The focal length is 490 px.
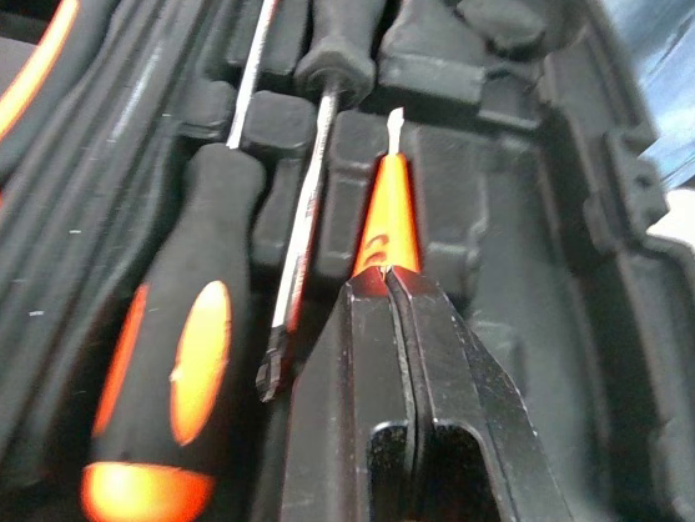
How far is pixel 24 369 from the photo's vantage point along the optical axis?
0.08m

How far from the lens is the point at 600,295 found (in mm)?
131

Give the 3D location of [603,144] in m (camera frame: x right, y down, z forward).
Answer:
(0.076, -0.035, 0.145)

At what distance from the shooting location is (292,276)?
0.361ft

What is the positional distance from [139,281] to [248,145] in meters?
0.04

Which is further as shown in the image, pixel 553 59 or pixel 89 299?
pixel 553 59

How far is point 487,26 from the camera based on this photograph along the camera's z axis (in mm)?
182

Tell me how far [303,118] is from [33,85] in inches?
2.56

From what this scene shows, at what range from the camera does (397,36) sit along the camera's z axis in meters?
0.16

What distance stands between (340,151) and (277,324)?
0.163 ft

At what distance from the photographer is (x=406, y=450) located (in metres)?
0.06

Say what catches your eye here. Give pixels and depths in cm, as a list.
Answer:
- slim orange tester screwdriver (386, 214): 11.9 cm

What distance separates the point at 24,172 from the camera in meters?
0.10

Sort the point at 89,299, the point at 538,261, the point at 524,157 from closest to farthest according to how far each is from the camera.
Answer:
the point at 89,299
the point at 538,261
the point at 524,157

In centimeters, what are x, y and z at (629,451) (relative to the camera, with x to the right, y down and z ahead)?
(6.4, 4.3, 11.0)

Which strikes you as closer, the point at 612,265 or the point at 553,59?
the point at 612,265

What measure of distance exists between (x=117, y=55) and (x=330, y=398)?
0.348 ft

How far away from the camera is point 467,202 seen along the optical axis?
0.13 meters
